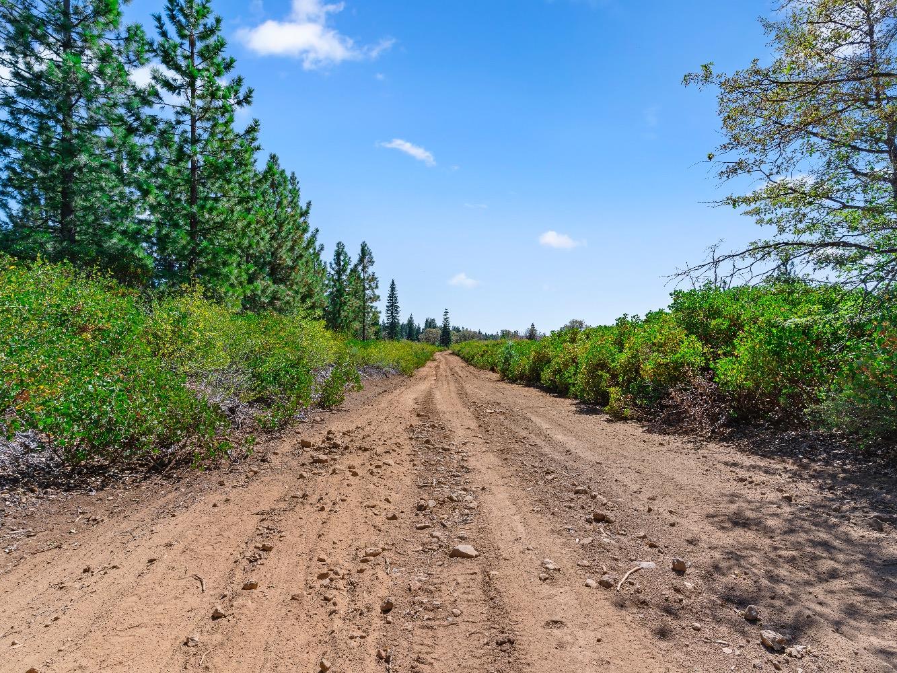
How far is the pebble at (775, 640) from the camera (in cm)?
206.4
